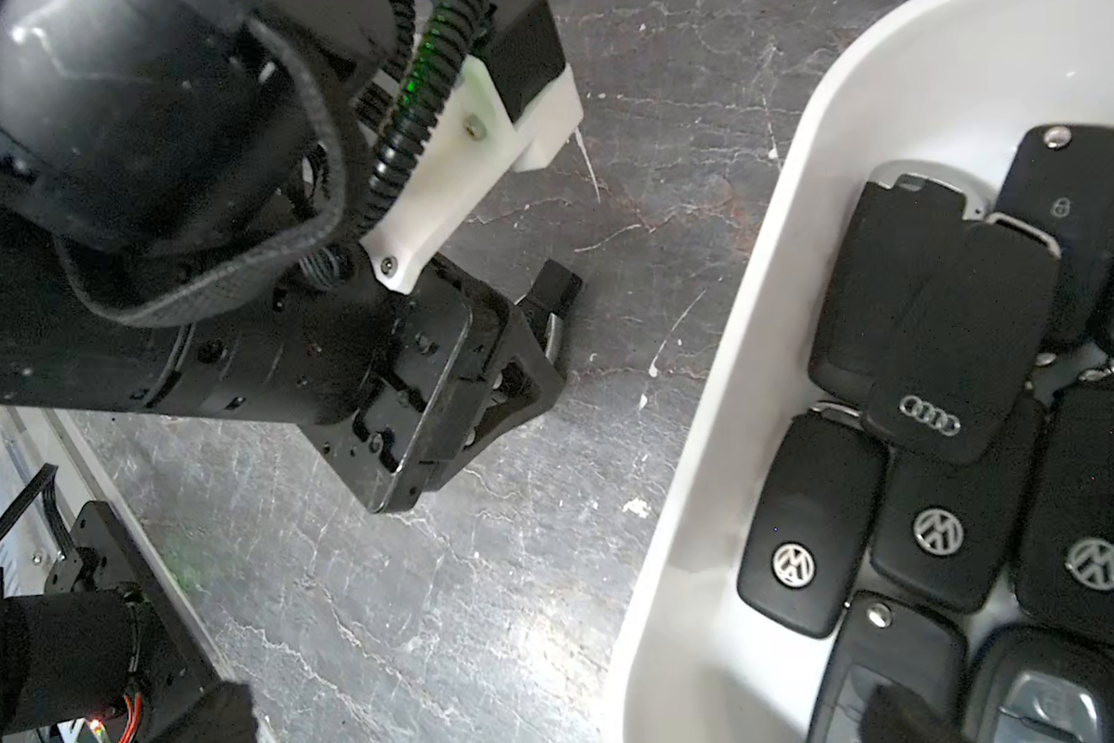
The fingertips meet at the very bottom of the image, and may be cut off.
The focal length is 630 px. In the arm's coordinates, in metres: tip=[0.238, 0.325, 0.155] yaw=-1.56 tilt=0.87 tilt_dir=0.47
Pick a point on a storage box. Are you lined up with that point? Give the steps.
Storage box: at (723, 472)
Spot straight below the gripper: (759, 629)
Error right in the picture ≈ 0.001 m
Error up in the picture ≈ 0.044 m
Picture right, in the arm's axes = (cos(yaw), sin(yaw)) = (cos(-1.56), sin(-1.56)) = (0.011, -1.000)
Picture up, in the arm's axes = (-sin(yaw), cos(yaw)) = (1.000, 0.011)
Move = error right × picture right + error up × picture up = 0.001 × (0.011, -1.000) + 0.044 × (1.000, 0.011) = (0.044, -0.001) m
New position = tip + move = (0.238, 0.325) + (0.044, -0.001) = (0.282, 0.324) m
Length of the move = √(0.044² + (-0.001)²) = 0.044 m
Lined up (within 0.02 m)? 0.044 ≥ 0.02, so no
